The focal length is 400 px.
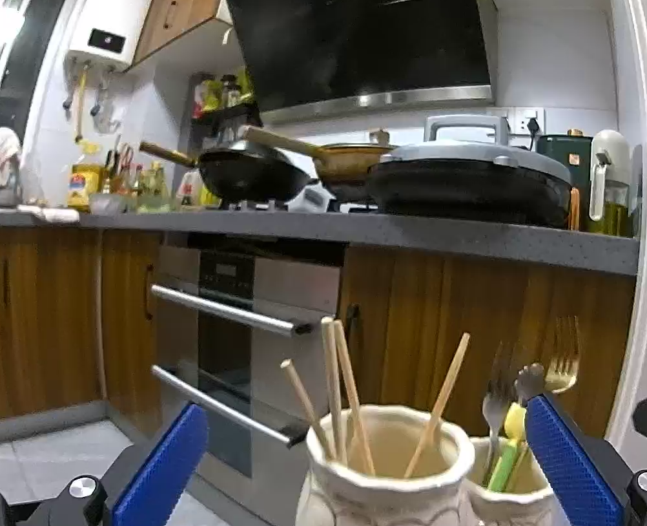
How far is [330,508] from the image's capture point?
0.16 m

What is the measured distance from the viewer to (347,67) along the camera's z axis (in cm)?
116.4

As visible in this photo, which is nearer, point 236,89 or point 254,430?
point 254,430

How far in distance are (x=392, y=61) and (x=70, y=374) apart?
4.928 feet

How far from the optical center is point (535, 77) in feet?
3.02

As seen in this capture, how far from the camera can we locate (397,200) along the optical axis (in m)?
0.56

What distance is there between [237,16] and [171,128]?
27.53 inches

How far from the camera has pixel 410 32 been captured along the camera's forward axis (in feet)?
3.21

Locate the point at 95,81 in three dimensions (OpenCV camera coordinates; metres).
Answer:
(-1.135, -0.894, 1.578)

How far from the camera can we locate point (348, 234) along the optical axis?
59.5 cm

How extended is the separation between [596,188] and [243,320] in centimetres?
60.7

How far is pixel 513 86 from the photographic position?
0.96m

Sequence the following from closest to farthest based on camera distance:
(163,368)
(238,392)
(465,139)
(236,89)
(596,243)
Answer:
(596,243) < (465,139) < (238,392) < (163,368) < (236,89)

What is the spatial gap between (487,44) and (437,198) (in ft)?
2.31

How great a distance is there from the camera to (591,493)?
0.198ft

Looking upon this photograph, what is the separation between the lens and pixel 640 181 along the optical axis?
0.40 metres

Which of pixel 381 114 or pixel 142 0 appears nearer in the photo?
pixel 381 114

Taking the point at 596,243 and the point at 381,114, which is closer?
the point at 596,243

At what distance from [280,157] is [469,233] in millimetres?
770

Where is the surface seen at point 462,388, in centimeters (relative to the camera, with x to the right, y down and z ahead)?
(19.0, 17.4, 50.8)

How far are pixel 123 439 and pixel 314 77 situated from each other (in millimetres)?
1430

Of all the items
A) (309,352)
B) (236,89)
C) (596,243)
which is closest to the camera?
(596,243)

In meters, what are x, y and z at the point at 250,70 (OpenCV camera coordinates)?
(-0.292, -0.728, 1.373)
